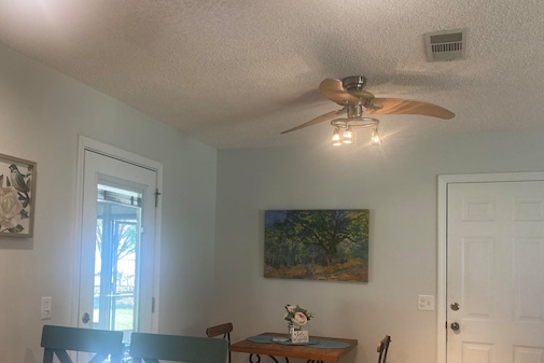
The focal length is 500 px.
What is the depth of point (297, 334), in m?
3.732
